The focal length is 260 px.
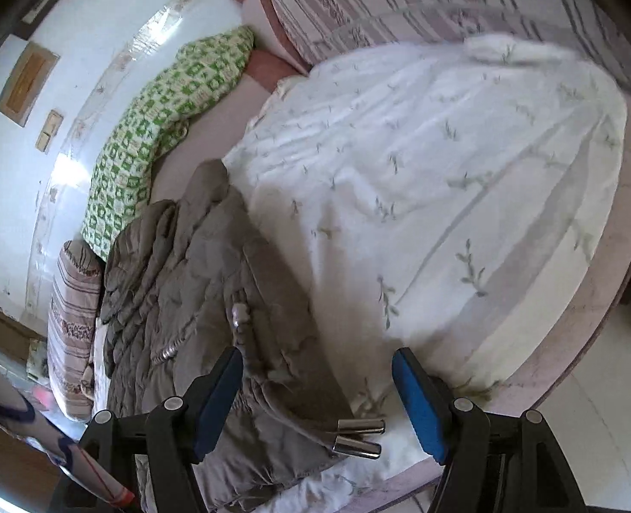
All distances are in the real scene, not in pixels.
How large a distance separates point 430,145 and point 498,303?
0.121m

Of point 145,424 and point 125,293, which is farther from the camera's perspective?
point 125,293

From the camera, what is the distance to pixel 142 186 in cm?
58.2

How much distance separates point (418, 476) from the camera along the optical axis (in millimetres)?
79

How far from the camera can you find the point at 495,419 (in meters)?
0.059

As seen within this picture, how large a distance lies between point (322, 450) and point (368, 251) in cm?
10.8

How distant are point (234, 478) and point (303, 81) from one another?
2.247 feet

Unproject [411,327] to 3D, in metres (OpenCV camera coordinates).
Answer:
(0.044, 0.032, 0.113)

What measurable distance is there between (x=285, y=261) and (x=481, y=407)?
0.162m

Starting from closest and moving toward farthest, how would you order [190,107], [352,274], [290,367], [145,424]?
[145,424]
[290,367]
[352,274]
[190,107]

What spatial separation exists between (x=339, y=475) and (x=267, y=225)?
22.1 centimetres

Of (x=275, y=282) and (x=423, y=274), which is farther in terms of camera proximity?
(x=275, y=282)

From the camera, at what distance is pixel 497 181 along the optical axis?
0.111 metres

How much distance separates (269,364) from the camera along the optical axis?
12.0cm

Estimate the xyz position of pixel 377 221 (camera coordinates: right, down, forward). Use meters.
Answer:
(0.038, -0.022, 0.159)

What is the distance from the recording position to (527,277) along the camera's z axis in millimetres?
83

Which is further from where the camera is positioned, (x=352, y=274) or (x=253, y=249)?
(x=253, y=249)

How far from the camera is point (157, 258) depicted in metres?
0.363

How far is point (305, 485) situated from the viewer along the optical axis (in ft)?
0.329

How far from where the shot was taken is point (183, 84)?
0.494 metres

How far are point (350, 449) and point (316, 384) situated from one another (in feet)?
0.114

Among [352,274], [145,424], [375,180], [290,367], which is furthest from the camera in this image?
[375,180]

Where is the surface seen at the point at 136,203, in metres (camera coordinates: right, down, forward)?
(-0.486, -0.157, 0.589)
